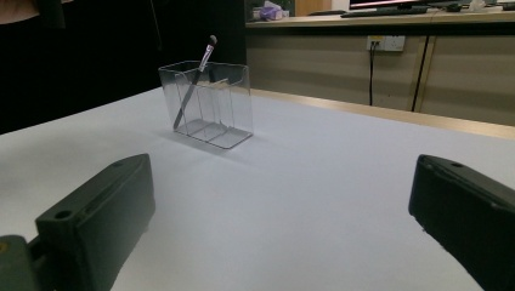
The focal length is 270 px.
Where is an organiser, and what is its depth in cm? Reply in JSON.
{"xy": [208, 92], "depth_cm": 32.6}
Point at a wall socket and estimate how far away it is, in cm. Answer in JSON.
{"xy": [390, 43], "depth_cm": 126.8}
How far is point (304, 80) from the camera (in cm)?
163.2
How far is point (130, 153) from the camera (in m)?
0.369
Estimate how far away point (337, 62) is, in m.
1.471
